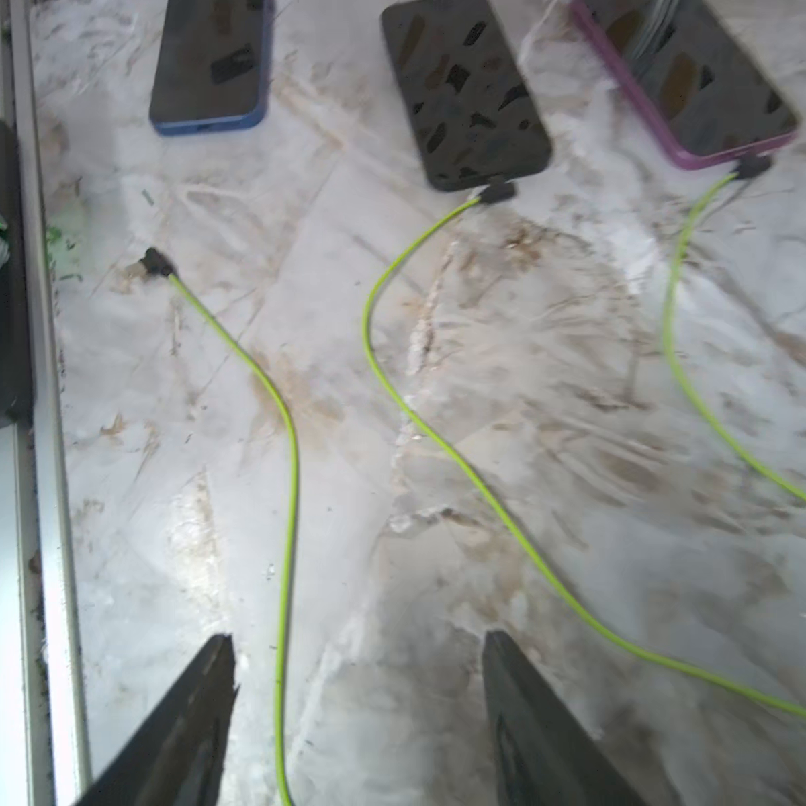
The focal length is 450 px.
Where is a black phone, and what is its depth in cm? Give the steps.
Pixel: (469, 105)
Opposite edges: (406, 108), (518, 71)
Apparent size = √((518 - 406)² + (108 - 71)²) = 118 px
Physical size ≈ 7.0 cm
Distance from the camera = focal length · physical size / apparent size = 450 · 7.0 / 118 = 26.7 cm
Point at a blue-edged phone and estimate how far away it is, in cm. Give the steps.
Pixel: (214, 54)
Opposite edges: (156, 67), (268, 67)
Apparent size = 268 - 156 = 112 px
Physical size ≈ 7.5 cm
Distance from the camera = focal length · physical size / apparent size = 450 · 7.5 / 112 = 30.1 cm
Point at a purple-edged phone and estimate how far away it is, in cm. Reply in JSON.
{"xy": [715, 113], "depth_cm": 24.7}
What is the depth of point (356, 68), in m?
0.292
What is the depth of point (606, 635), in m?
0.155
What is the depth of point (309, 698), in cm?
16.7
